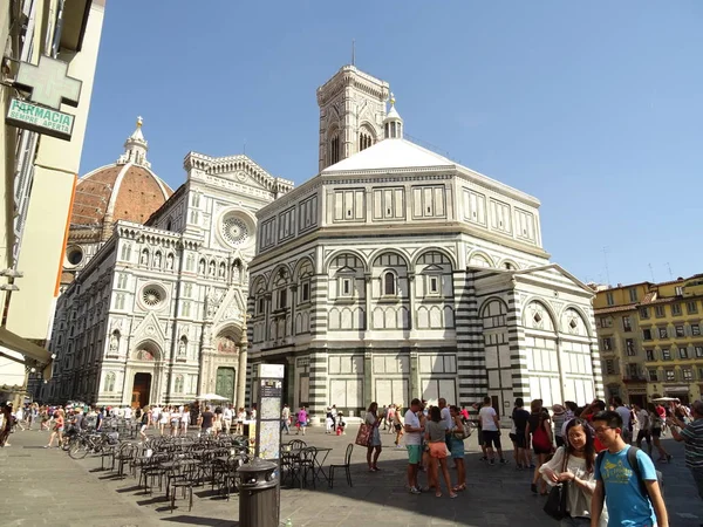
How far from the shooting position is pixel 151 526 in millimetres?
6934

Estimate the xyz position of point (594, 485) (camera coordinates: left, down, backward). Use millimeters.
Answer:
(-1974, 1803, -4020)

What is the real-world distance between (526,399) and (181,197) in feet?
139

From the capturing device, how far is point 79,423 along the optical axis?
59.3 ft

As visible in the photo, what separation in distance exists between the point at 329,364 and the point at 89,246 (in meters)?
62.2

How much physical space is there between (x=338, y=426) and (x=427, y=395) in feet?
16.5

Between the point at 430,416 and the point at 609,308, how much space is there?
43.8 m

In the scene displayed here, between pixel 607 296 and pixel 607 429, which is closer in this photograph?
pixel 607 429

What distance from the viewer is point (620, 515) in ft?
11.4

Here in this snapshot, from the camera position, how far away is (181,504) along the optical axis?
839 centimetres

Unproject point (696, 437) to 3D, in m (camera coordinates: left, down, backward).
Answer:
(-4.09, 2.06, -5.87)

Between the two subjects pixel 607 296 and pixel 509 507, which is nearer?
pixel 509 507

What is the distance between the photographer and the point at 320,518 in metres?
7.10

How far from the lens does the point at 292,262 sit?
1096 inches

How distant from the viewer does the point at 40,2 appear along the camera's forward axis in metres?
6.00

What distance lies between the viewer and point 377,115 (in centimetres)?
6212

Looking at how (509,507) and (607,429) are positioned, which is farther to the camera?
(509,507)

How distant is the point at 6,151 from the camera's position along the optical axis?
553 centimetres

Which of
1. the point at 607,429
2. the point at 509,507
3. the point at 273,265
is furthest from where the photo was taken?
the point at 273,265

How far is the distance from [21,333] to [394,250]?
18.6 meters

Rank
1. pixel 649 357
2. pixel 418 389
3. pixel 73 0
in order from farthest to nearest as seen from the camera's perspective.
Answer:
pixel 649 357 > pixel 418 389 > pixel 73 0

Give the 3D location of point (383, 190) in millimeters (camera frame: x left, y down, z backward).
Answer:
(-1741, -3957, -26750)

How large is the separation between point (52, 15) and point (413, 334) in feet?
64.1
